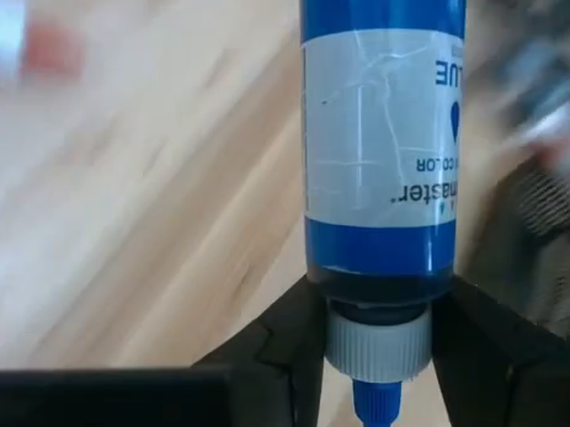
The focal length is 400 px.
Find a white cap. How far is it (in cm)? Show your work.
Pixel: (379, 353)
Edges: (327, 347), (429, 345)
Size in the image = √((429 - 327)² + (347 - 345)²) = 102 px
Physical size ≈ 2.2 cm
Distance from the camera = focal length · physical size / size in the image = 400 · 2.2 / 102 = 8.6 cm
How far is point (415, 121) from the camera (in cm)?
7.0
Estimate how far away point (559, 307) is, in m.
0.362
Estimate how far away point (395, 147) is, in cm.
7.1
